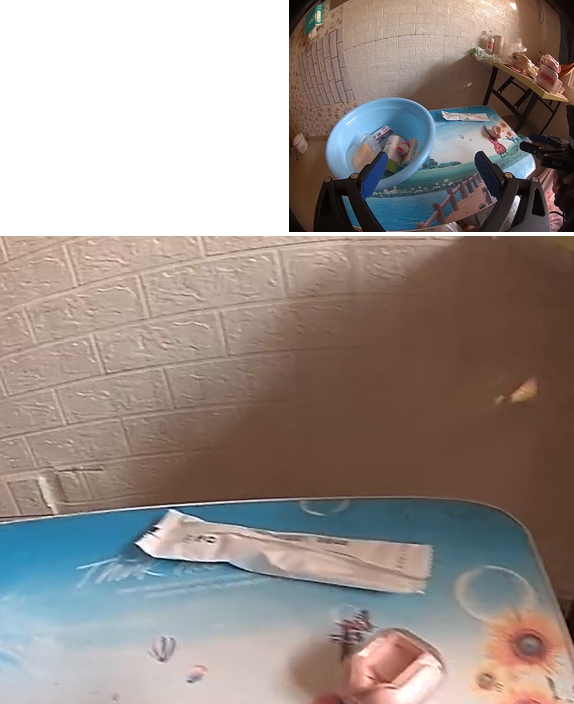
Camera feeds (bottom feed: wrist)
20 cm: is the long white packet located at column 283, row 551 farther than that from the camera? Answer in JSON.
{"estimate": true}
Which has the lower depth value, the small pink pouch located at column 392, row 677 or pixel column 238, row 387? Answer in JSON.
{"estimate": "small pink pouch located at column 392, row 677"}
I'd like the distance from the camera to pixel column 12, row 488. (Unit: centimeters) Answer in JSON.
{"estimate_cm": 94.5}
Is the distance from the camera to pixel column 410, row 653 smaller than the distance from the camera to pixel column 233, row 445? Answer in JSON.
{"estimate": true}
